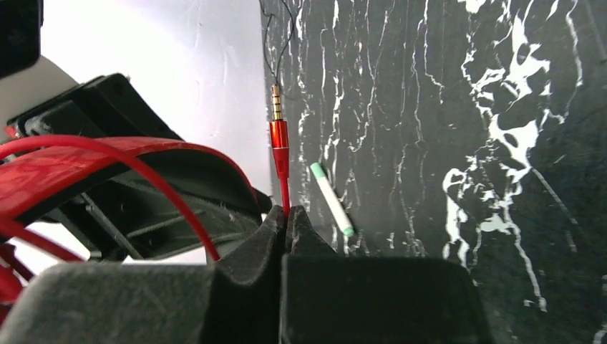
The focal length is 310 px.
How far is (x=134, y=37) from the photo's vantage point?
0.63 meters

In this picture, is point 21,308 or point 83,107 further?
point 83,107

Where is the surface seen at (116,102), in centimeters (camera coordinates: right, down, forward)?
(-10.4, -4.0, 17.0)

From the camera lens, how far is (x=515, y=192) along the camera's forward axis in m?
0.17

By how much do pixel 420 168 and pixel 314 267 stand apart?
0.22 metres

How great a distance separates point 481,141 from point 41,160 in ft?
0.69

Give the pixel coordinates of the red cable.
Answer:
(285,190)

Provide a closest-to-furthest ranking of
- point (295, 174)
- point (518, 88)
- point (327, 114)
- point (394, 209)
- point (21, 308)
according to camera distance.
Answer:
point (21, 308) → point (518, 88) → point (394, 209) → point (327, 114) → point (295, 174)

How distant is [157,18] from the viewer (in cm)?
63.3

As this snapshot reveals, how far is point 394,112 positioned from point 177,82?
56.3 cm

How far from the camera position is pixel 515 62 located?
0.16 metres

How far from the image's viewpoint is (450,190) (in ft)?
0.69

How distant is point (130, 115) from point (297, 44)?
347mm

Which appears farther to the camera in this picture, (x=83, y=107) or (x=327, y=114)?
(x=327, y=114)

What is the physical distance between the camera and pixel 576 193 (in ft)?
0.45

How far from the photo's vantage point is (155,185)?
123mm

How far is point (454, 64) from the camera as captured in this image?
194 millimetres

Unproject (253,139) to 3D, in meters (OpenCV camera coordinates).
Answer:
(-0.123, -0.086, 0.751)
